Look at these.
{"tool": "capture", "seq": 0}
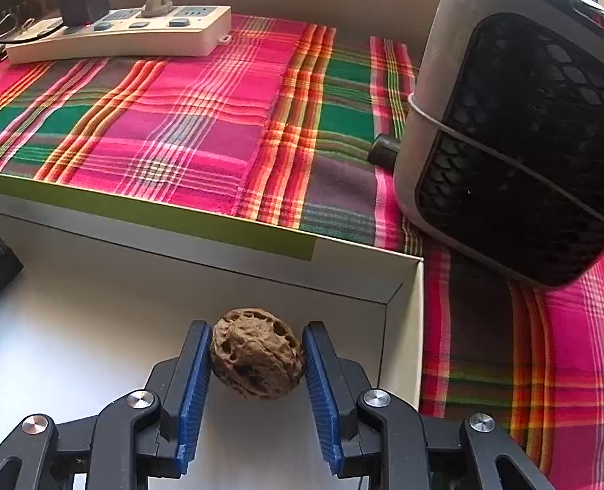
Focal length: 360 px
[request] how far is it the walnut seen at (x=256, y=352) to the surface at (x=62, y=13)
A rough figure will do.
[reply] 37 centimeters.
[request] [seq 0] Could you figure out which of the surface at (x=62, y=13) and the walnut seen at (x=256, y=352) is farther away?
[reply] The surface at (x=62, y=13).
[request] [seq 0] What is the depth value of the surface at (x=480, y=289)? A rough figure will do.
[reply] 16 centimeters.
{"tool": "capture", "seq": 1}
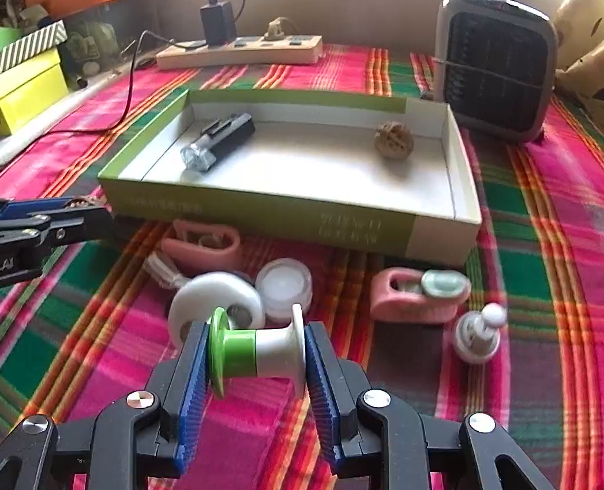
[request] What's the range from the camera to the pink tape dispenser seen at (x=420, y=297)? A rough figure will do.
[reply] 16 centimeters.
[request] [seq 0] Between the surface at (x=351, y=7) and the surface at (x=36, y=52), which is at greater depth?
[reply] The surface at (x=351, y=7).
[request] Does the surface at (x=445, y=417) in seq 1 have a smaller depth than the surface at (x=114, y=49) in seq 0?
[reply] Yes.
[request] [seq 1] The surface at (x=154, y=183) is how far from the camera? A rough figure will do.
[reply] 20 centimeters.
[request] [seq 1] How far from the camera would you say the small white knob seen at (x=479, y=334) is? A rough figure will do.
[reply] 15 centimeters.
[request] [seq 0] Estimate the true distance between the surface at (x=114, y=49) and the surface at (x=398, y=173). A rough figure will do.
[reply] 27 centimeters.
